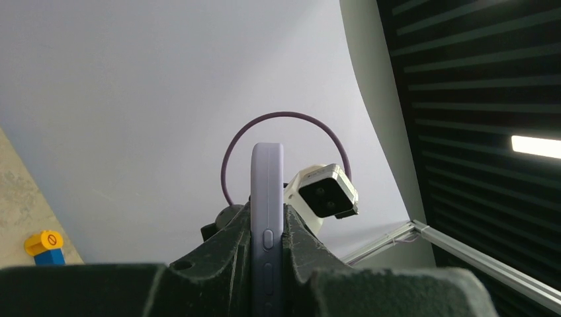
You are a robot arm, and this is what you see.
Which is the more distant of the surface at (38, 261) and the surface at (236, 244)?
surface at (38, 261)

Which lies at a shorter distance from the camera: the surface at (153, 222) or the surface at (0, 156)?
surface at (0, 156)

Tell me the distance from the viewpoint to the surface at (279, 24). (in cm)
79.3

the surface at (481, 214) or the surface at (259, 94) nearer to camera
surface at (259, 94)

